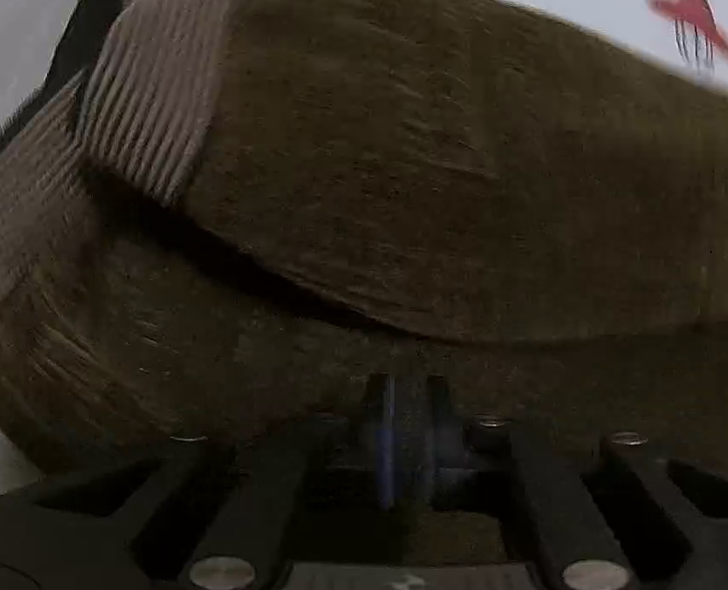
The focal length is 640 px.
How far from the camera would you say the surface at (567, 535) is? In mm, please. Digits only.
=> 70
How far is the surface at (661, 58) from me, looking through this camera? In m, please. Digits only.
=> 0.318
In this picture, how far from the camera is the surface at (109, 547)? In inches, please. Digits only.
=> 2.7
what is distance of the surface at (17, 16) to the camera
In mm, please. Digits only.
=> 221
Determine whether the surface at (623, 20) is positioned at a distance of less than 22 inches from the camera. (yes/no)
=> Yes
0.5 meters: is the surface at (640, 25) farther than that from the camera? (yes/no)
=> No
